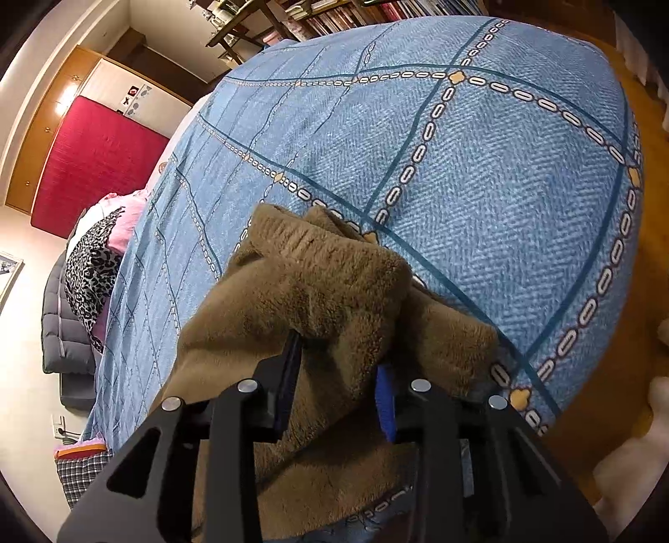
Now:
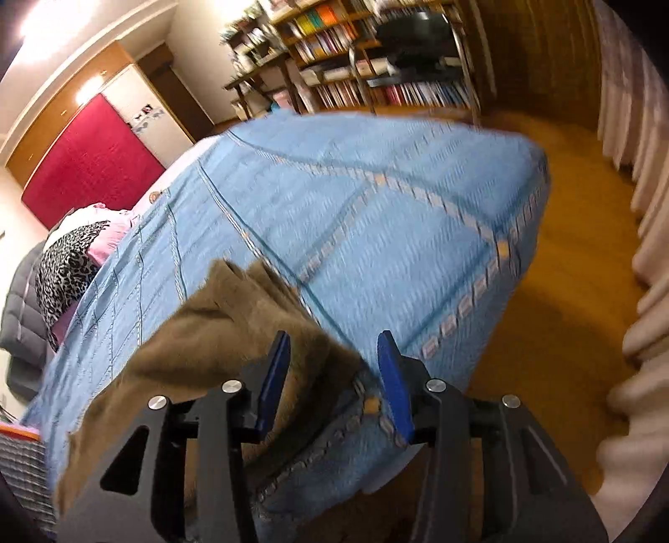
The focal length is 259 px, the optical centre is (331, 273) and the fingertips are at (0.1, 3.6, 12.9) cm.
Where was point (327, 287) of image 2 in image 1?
[423, 229]
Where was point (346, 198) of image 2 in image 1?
[415, 104]
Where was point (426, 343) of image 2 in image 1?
[584, 308]
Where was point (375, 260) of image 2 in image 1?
[491, 185]
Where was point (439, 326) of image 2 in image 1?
[595, 284]
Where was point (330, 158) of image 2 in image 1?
[367, 67]
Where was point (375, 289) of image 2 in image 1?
[505, 229]
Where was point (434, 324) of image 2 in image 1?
[589, 280]
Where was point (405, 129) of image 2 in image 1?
[456, 21]
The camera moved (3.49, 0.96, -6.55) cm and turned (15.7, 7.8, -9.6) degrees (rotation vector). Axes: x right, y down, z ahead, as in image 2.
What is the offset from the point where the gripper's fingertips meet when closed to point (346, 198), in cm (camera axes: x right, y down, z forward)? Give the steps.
In image 1: (415, 104)
Lens distortion: too large to triangulate
Depth by eye ≈ 23.3 cm
Right of the camera ≈ 1.5 cm
Down from the camera ≈ -7.0 cm
From the fingertips = (right, down, depth) - fingertips = (1.5, -7.0, 23.3) - (0.1, 3.6, 12.9) = (1.4, -10.6, 10.4) cm
Is that point where the fingertips would close? no
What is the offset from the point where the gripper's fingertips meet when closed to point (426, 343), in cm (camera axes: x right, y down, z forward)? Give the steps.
In image 1: (584, 308)
Lens distortion: too large to triangulate
Depth by eye ≈ 13.5 cm
Right of the camera ≈ 5.4 cm
Down from the camera ≈ 4.0 cm
From the fingertips = (right, down, depth) - fingertips = (5.4, 4.0, 13.5) - (0.1, 3.6, 12.9) = (5.3, 0.4, 0.6) cm
Is that point where the fingertips would close? no
